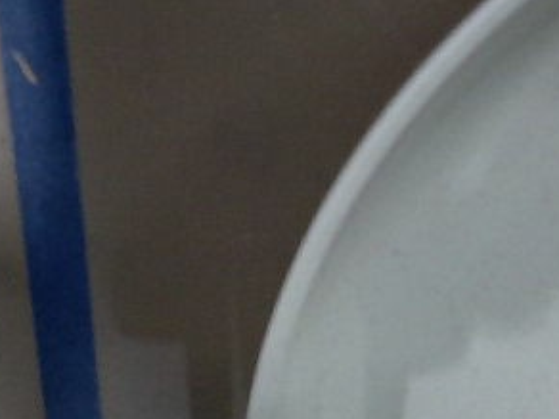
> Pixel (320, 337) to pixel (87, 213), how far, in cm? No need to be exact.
approx. 5 cm
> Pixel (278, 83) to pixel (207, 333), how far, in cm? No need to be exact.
approx. 5 cm
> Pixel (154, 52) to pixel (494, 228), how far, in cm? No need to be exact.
approx. 7 cm
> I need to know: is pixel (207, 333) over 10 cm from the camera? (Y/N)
Y
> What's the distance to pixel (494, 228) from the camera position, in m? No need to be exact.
approx. 0.17 m
